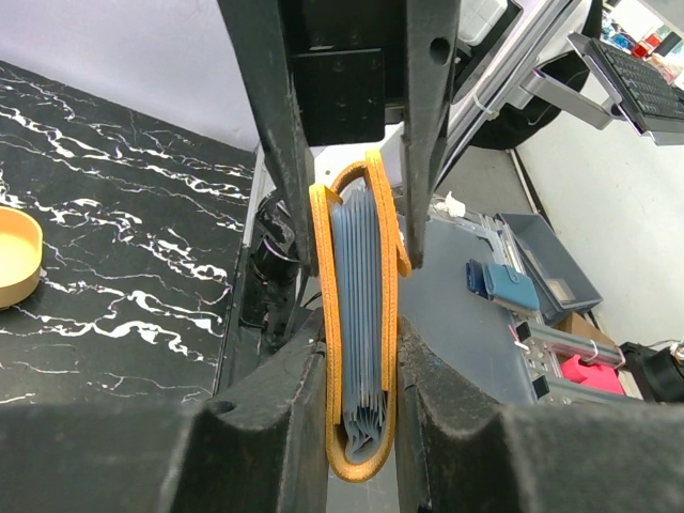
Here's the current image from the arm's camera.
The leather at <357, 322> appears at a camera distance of 109 millimeters.
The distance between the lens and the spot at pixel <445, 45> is 167 millimeters.
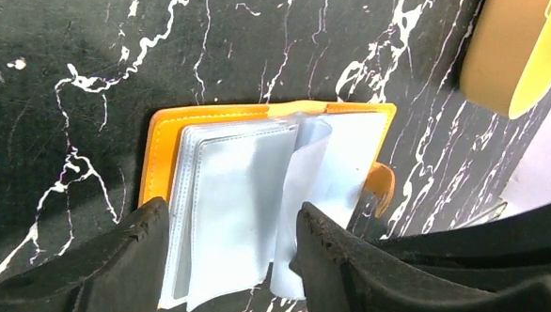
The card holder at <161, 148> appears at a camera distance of 152 millimeters.
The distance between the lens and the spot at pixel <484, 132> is 454 millimeters.
